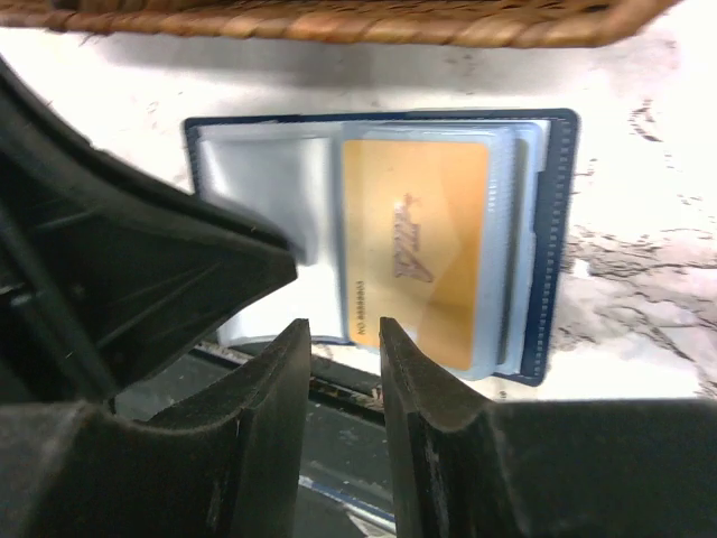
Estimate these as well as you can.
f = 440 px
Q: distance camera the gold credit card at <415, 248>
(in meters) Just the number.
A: 0.164
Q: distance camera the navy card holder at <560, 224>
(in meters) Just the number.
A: 0.150
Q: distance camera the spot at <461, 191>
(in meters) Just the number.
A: 0.148
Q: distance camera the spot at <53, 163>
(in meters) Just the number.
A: 0.105
